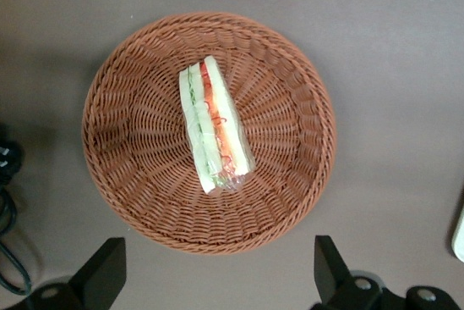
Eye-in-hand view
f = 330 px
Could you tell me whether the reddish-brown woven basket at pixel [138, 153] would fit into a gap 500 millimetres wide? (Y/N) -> Y.
